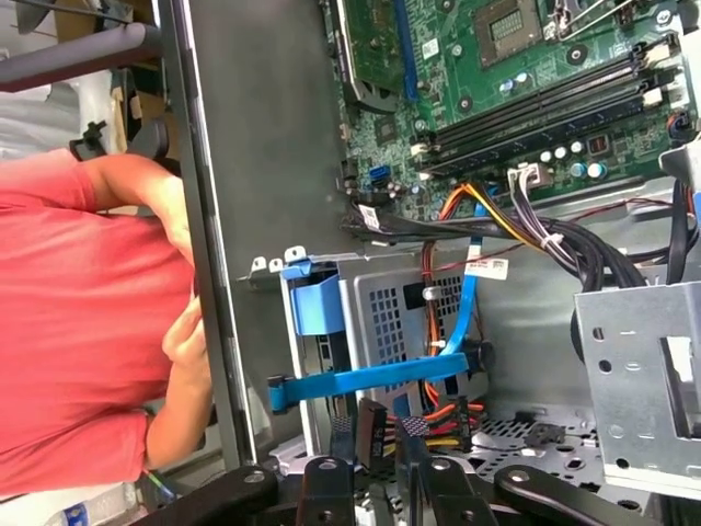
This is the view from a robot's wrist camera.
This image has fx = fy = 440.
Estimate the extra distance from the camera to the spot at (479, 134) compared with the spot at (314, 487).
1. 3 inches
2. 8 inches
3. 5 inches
2.
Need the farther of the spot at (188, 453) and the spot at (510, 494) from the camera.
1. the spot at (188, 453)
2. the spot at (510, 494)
1.
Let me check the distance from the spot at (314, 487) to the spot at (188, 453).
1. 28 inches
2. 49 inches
1.
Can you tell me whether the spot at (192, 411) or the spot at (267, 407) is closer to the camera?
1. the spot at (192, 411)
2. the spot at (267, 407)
2.
